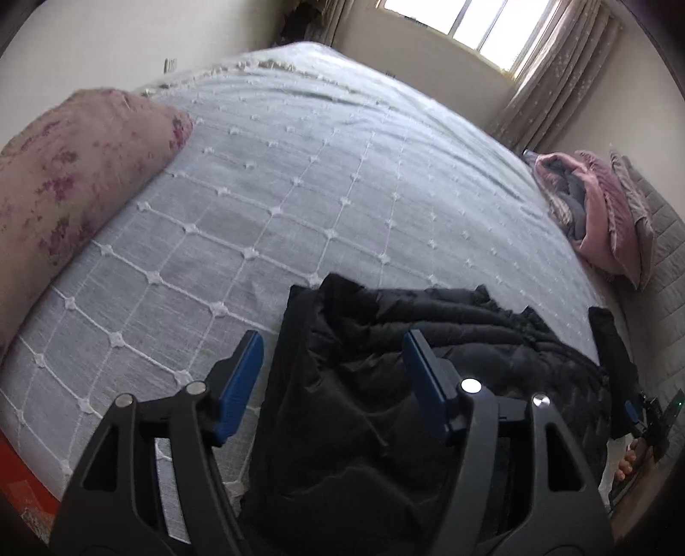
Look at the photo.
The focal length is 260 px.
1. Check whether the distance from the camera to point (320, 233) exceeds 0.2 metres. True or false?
True
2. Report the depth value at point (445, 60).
Approx. 1.488 metres
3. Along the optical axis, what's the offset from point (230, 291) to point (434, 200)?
Approx. 0.240 metres
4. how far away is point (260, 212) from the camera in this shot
Approx. 0.286 metres
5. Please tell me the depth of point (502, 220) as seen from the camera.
Approx. 0.548 metres
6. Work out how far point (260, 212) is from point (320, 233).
Approx. 0.074 metres
